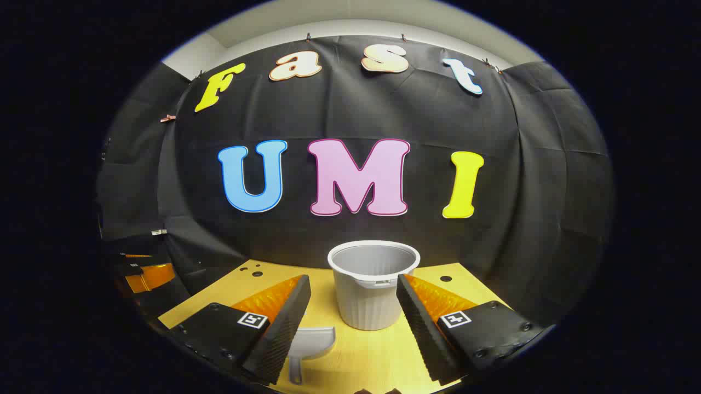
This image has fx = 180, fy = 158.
Would the spot at <379, 161> be more than 0.2 m from the camera in this shot?
A: No
B: Yes
B
Estimate depth: the spot at <227, 146>.
A: 0.364 m
B: 0.225 m
C: 0.586 m
C
Okay, the spot at <307, 219> versus the spot at <430, 309>: which one's closer to the camera?
A: the spot at <430, 309>
B: the spot at <307, 219>
A
How far into the scene is the spot at <434, 80>, counting from the camera?
A: 1.590 m
B: 2.873 m
C: 0.880 m
D: 0.487 m
D
Find the real distance, not the image one, between the spot at <434, 80> and the spot at <268, 114>.
A: 0.472 m
B: 0.692 m
C: 0.321 m
B
Compute the depth of the spot at <322, 250> in camera coordinates.
A: 0.348 m
B: 0.679 m
B
The spot at <379, 161> to the spot at <430, 309>, how far?
A: 0.986 m
B: 1.757 m
C: 0.553 m
C
Estimate depth: the spot at <268, 114>.
A: 0.881 m
B: 0.558 m
B
